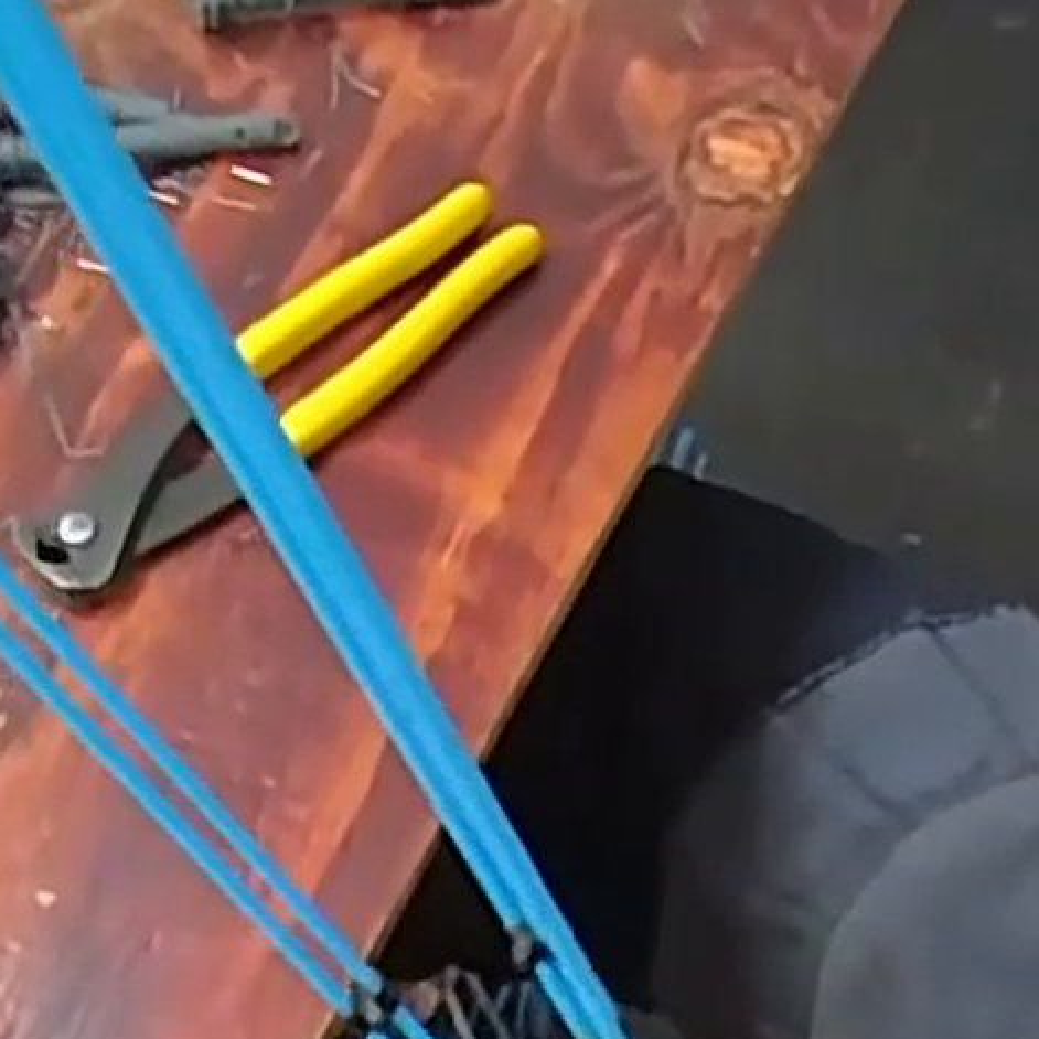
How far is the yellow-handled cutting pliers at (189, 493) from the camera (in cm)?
47.1
